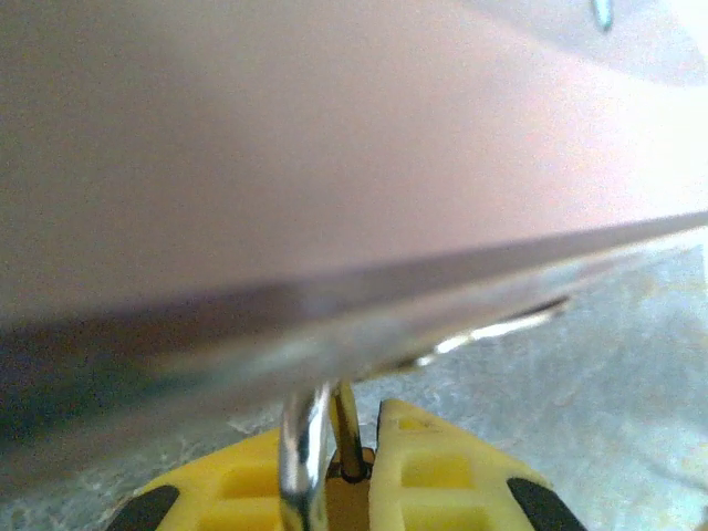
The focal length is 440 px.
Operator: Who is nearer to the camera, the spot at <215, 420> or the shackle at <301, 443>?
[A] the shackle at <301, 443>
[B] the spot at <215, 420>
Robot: [A] the shackle at <301, 443>
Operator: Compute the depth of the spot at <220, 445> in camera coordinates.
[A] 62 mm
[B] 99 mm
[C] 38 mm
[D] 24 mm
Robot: [B] 99 mm
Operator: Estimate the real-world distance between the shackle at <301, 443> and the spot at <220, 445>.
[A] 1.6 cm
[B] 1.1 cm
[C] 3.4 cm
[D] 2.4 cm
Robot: [C] 3.4 cm
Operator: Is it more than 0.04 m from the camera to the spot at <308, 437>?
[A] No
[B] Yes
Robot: [B] Yes
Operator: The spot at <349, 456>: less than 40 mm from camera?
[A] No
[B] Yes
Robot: [A] No
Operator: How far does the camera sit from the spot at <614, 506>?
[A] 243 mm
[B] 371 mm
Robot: [A] 243 mm
